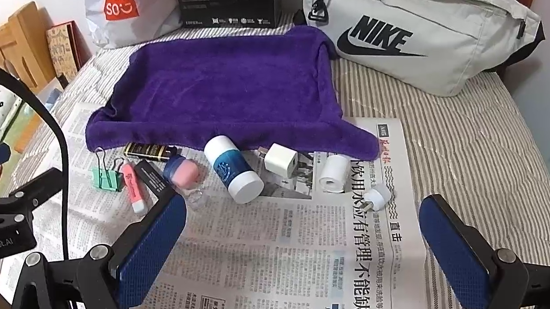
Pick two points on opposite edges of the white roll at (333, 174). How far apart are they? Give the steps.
Actual span ≈ 4.4 cm
Edge pixels: (329, 192), (338, 154)
Span in pixels = √((338 − 329)² + (192 − 154)²) = 39 px
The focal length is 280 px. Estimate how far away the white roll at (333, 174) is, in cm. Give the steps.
Distance = focal length × actual span ÷ span in pixels = 280 × 4.4 ÷ 39 = 31.6 cm
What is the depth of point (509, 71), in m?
0.534
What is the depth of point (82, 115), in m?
0.358
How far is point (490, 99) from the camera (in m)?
0.412
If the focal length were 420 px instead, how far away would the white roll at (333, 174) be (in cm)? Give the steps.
Distance = focal length × actual span ÷ span in pixels = 420 × 4.4 ÷ 39 = 47.4 cm
